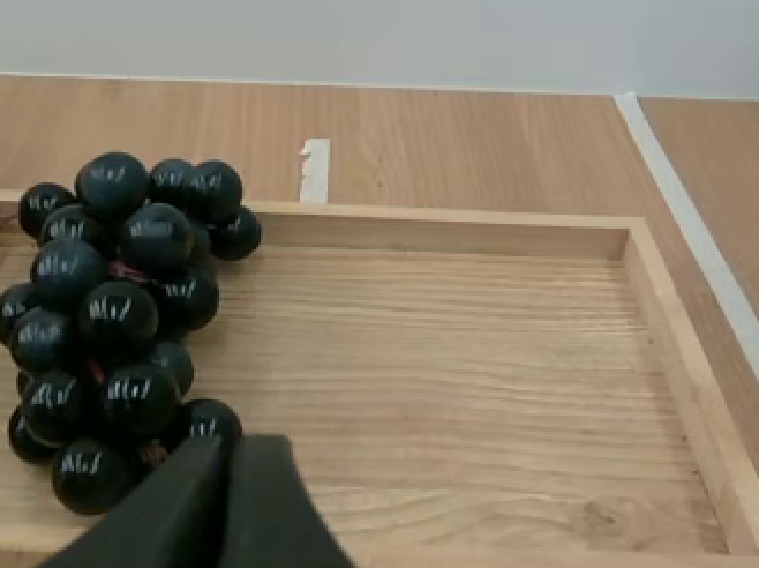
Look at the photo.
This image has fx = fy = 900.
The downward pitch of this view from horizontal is 39 deg.
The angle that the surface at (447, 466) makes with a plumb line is 89 deg.
